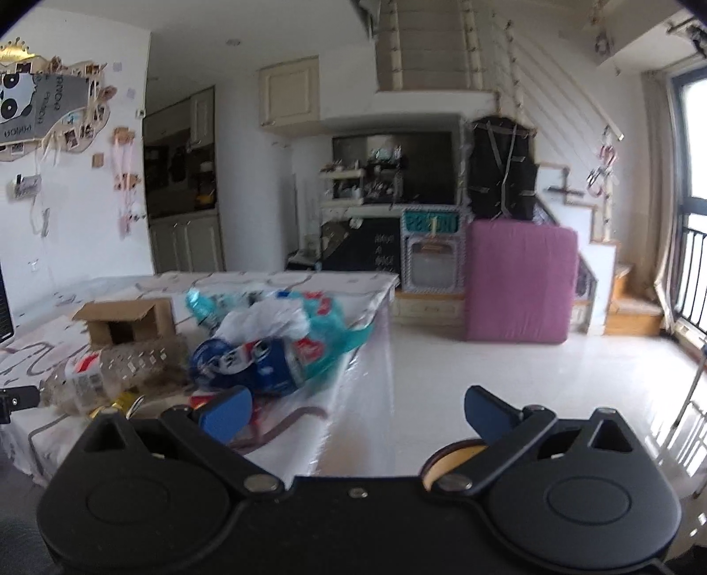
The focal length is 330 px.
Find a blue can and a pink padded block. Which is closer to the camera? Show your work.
Blue can: at (281, 374), depth ≈ 29.3 cm
Pink padded block: at (521, 266), depth ≈ 185.4 cm
Compare the depths: 29.3 < 185.4
Answer: blue can
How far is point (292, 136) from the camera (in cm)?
252.4
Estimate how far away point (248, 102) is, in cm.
213.3
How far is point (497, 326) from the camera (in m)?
1.984
